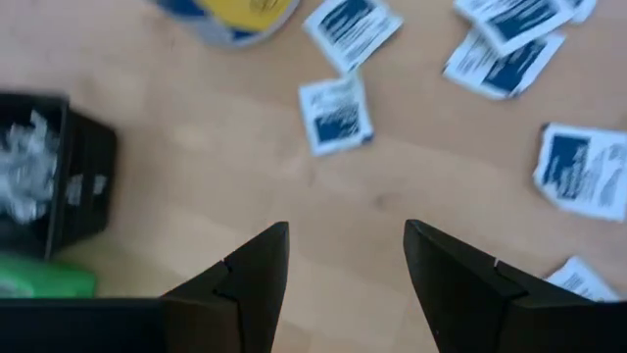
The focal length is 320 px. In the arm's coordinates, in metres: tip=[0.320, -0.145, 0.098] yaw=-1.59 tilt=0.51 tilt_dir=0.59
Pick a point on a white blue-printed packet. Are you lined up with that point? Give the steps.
White blue-printed packet: at (580, 176)
Where the gripper would land: (378, 215)
Offset right in the image ~ 0.111 m
Offset up in the image ~ 0.024 m
Image right, in the arm's axes = (cos(yaw), sin(yaw)) = (cos(-1.59), sin(-1.59)) = (-0.019, -1.000)
Image up, in the arm's axes = (-sin(yaw), cos(yaw)) = (1.000, -0.019)
Move = offset right * image right + offset up * image up = 0.111 * (-0.019, -1.000) + 0.024 * (1.000, -0.019) = (0.022, -0.111) m
Target = tip + move = (0.320, -0.145) + (0.022, -0.111) = (0.342, -0.256) m
Distance to move = sqrt(0.022**2 + (-0.111)**2) = 0.113 m
Lined up (within 0.02 m)? 0.113 >= 0.02, so no
